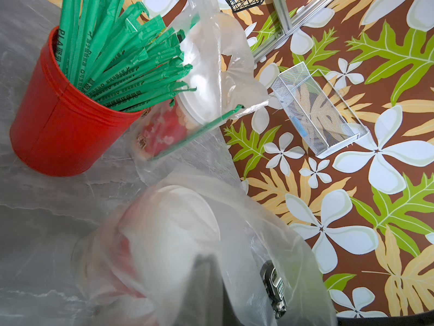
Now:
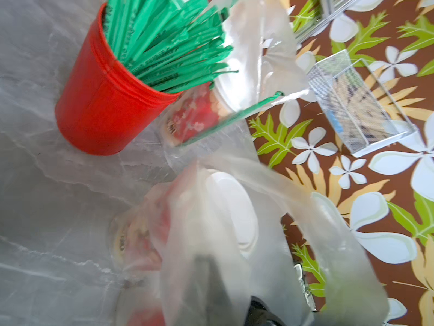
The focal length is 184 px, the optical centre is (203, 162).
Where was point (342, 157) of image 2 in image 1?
[310, 159]
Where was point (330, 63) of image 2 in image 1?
[292, 74]
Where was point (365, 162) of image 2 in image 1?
[329, 162]
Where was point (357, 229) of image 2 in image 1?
[328, 226]
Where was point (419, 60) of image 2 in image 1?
[364, 70]
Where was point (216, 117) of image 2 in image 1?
[184, 130]
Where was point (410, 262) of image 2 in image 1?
[374, 251]
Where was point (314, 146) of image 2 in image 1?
[284, 150]
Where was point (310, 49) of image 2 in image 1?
[274, 61]
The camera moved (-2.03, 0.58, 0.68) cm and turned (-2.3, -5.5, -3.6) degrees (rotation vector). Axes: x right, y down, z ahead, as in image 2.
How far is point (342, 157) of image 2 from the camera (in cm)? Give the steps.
In image 1: (310, 159)
Lens distortion: small
Without the rotation = (310, 159) rotated by (2.3, 5.5, 3.6) degrees = (335, 159)
Parallax in x = 335 - 342 = -7 px, too small to triangulate
Depth: about 60.1 cm
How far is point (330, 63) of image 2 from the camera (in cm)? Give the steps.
In image 1: (292, 74)
Lens distortion: small, but non-square pixels can throw off triangulation
Depth: about 58.1 cm
